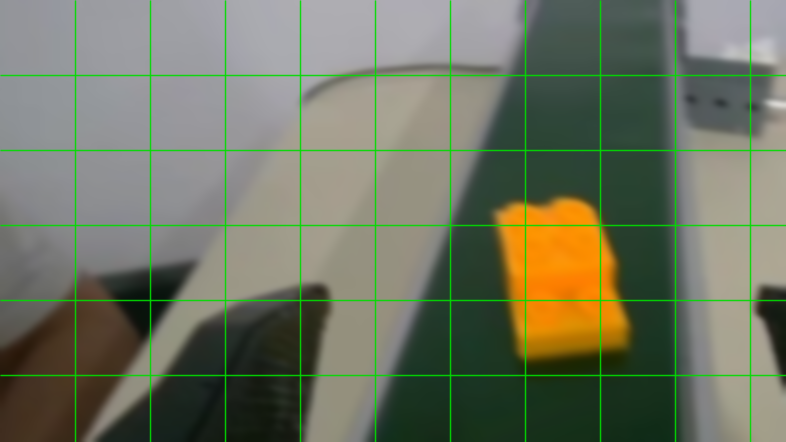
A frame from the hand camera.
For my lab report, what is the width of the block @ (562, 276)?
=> 32 millimeters
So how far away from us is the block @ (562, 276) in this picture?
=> 186 millimeters
